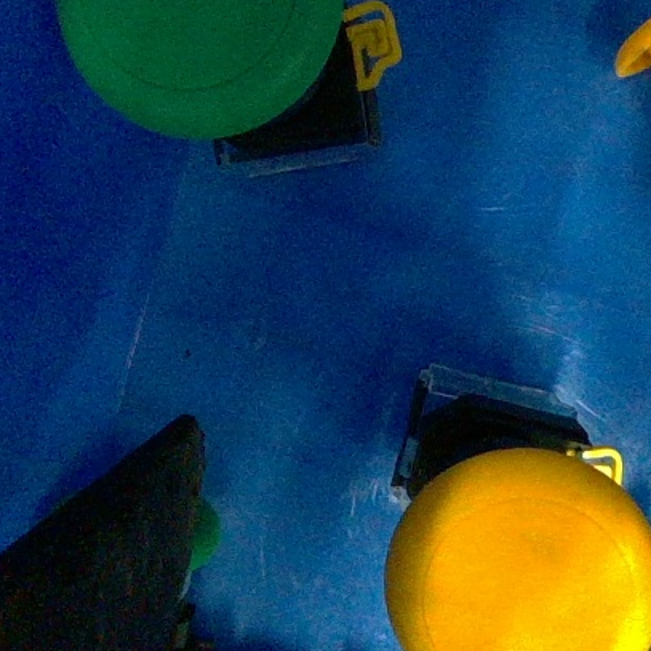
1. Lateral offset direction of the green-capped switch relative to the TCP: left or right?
left
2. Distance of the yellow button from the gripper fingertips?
0.025 m
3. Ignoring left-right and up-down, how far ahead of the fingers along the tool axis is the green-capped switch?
0.016 m
